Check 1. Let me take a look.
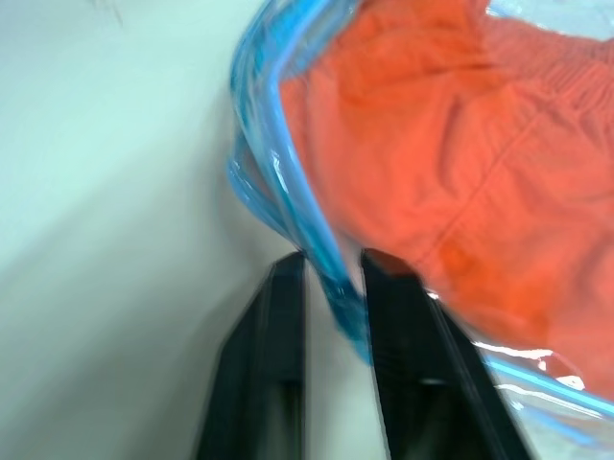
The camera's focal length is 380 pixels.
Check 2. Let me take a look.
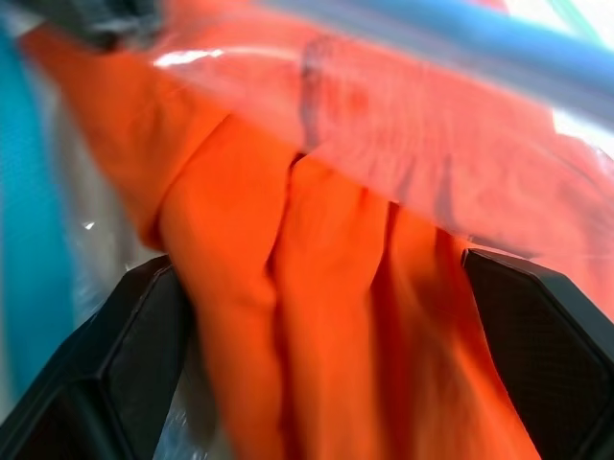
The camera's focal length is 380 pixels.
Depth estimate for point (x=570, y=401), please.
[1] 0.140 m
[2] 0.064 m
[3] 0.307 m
[2] 0.064 m
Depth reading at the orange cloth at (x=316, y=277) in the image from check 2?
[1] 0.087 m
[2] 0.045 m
[1] 0.087 m
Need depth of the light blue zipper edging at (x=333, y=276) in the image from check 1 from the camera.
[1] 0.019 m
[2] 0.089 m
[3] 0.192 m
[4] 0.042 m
[2] 0.089 m
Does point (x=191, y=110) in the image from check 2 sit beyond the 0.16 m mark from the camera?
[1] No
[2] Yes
[1] No
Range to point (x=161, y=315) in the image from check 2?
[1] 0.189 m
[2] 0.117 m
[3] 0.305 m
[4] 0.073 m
[4] 0.073 m
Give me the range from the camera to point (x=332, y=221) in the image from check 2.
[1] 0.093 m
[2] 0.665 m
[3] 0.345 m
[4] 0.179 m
[1] 0.093 m
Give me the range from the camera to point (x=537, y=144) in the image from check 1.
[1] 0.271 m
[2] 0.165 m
[2] 0.165 m
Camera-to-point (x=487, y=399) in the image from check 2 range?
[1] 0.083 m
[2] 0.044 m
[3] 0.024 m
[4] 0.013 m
[1] 0.083 m
